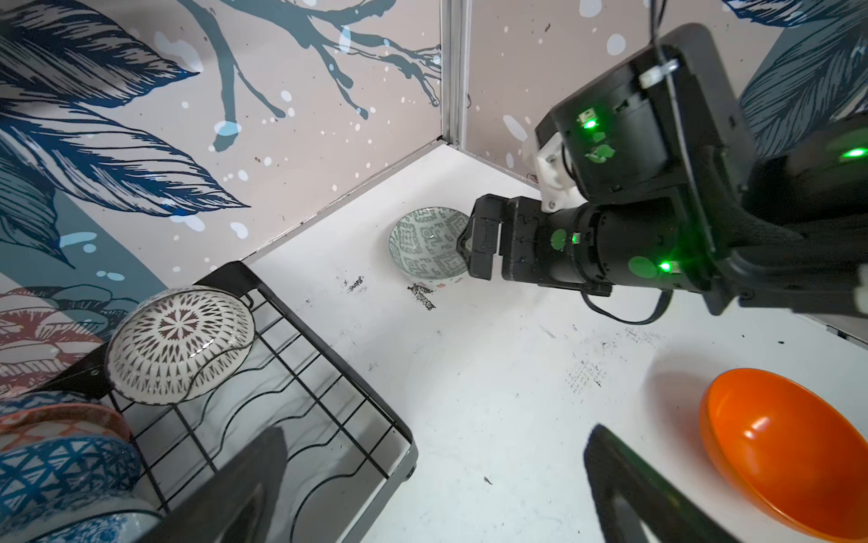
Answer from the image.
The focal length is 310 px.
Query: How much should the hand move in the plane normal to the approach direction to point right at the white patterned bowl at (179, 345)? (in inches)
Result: Left 10.5 in / down 5.1 in.
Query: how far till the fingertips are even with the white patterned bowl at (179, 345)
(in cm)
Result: ~19.6 cm.
